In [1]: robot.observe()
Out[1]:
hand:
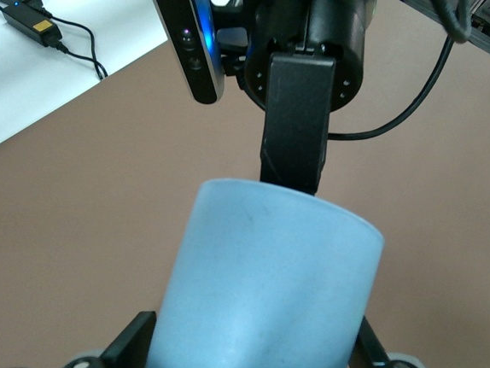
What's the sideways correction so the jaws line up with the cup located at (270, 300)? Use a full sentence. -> Seen from the wrist camera, the cup located at (270, 300) is offset from the fingertips by 0.010 metres to the right.
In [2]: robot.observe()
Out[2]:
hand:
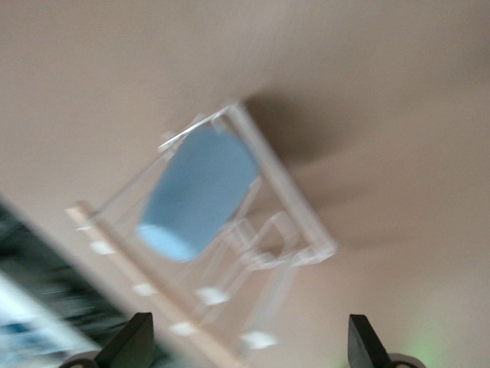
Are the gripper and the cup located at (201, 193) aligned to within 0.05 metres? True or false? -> False.
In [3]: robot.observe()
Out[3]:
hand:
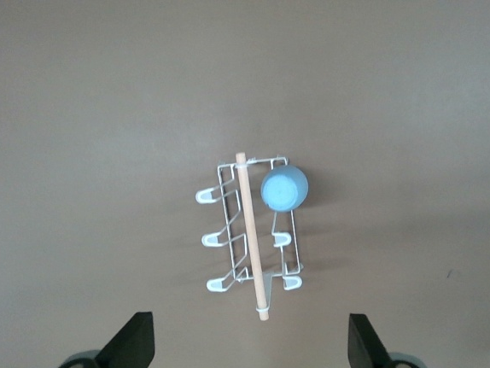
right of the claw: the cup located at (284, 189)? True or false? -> True.
